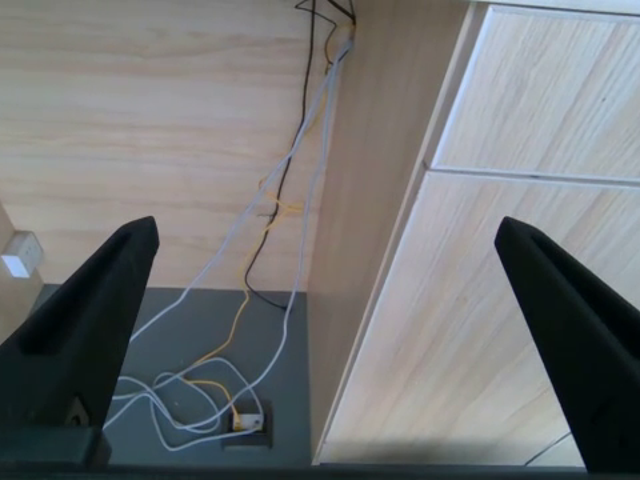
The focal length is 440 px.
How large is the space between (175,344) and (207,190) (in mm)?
427

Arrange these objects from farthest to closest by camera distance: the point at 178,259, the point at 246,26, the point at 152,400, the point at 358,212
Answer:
the point at 178,259, the point at 152,400, the point at 246,26, the point at 358,212

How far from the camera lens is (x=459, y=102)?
35.9 cm

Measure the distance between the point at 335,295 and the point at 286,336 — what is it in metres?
0.44

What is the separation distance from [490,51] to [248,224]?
2.712ft

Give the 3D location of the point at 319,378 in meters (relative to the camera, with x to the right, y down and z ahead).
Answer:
(-0.001, 0.298, 0.939)

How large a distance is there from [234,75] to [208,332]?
667 mm

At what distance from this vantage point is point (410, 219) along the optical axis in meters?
0.45

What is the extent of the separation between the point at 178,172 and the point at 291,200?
26.4 cm

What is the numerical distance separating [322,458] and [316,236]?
49.7 cm

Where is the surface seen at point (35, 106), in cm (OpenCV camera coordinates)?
(-56.4, -26.5, 86.0)

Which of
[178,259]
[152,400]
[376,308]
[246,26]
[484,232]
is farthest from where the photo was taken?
[178,259]

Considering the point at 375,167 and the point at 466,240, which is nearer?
the point at 466,240

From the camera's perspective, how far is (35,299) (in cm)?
115.5

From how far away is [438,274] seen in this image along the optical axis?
1.639 feet

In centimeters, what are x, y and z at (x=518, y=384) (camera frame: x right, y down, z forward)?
(29.4, 21.7, 66.9)

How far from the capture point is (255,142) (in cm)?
93.4

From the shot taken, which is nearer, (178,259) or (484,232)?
(484,232)

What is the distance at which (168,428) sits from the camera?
3.330 ft

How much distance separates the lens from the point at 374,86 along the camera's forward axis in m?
0.60

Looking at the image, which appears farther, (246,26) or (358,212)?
(246,26)

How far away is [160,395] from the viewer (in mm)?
1061

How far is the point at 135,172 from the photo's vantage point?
3.206ft
